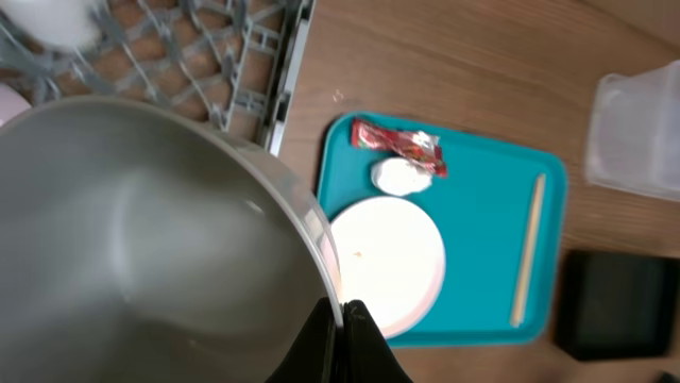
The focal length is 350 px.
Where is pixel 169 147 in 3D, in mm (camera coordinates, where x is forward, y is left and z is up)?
(112, 56, 15)

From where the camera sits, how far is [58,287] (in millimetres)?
116

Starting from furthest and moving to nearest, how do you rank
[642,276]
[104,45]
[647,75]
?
[642,276] → [647,75] → [104,45]

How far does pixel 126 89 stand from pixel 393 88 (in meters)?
0.311

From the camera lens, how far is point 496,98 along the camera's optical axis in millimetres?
518

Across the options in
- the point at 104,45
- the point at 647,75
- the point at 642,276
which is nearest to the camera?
the point at 104,45

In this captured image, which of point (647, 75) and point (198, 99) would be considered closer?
point (198, 99)

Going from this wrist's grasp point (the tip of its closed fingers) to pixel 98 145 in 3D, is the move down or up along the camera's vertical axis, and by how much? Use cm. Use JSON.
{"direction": "up", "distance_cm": 4.8}

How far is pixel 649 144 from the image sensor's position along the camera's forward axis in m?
0.506

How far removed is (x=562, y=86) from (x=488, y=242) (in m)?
0.286

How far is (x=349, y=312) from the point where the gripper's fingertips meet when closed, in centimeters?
1.4

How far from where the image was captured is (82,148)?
10.2 centimetres

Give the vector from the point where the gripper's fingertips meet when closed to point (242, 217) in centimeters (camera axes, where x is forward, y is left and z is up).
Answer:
(3.3, 3.6, 2.5)

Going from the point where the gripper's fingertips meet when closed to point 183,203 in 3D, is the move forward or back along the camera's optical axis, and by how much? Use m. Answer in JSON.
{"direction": "forward", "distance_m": 0.032}

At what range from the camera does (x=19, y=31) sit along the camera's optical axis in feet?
1.028

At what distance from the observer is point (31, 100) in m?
0.322

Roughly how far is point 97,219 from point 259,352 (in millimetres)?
76

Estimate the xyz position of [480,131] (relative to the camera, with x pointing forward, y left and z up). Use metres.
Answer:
(0.513, -0.208, 0.091)

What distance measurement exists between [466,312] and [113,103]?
1.787 feet

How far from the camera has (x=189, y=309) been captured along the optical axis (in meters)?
0.134

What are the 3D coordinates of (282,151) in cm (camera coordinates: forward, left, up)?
(41.7, 7.1, 5.0)

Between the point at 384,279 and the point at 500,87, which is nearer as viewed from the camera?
the point at 384,279

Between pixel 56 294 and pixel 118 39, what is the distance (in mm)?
323

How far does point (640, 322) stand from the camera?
65.4 cm

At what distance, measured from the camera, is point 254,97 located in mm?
387

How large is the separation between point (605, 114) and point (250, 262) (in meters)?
0.678

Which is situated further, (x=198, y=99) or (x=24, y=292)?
(x=198, y=99)
